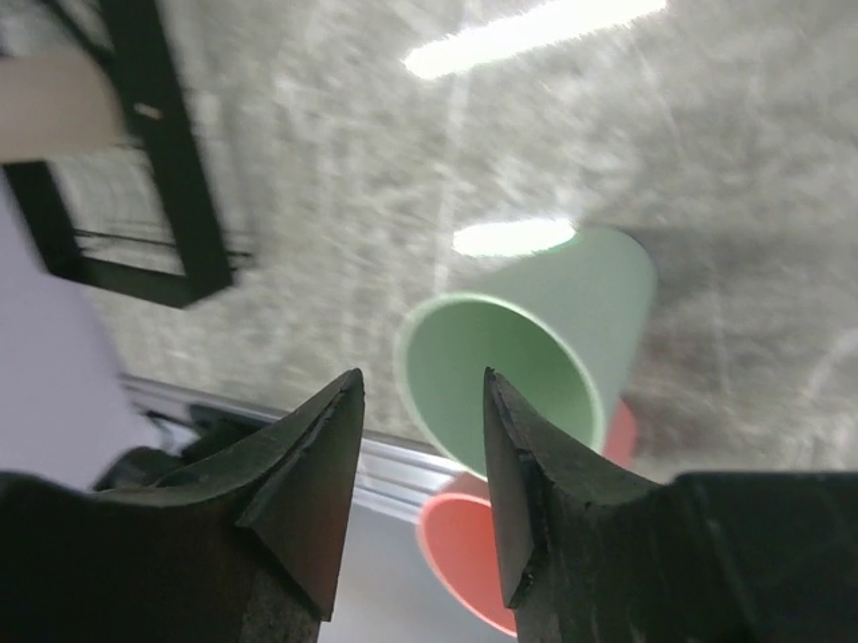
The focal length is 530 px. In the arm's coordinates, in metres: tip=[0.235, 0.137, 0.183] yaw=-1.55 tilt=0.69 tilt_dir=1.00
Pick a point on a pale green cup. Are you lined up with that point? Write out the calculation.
Pale green cup: at (555, 320)
Going straight down, the gripper lands at: (565, 266)
Gap right in the image ≈ 0.018 m
Gap up in the image ≈ 0.003 m
Image right, in the arm's axes = (cos(yaw), sin(yaw)) = (cos(-1.55), sin(-1.55)) = (0.021, -1.000)
Image up, in the arm's axes = (-sin(yaw), cos(yaw)) = (1.000, 0.021)
Move = gap right · image right + gap up · image up = 0.018 · (0.021, -1.000) + 0.003 · (1.000, 0.021) = (0.003, -0.018) m
Target = tip + move = (0.235, 0.137) + (0.003, -0.018) = (0.238, 0.119) m
Length of the move = √(0.003² + (-0.018)²) = 0.018 m
Lined up (within 0.02 m)? 0.018 < 0.02, so yes
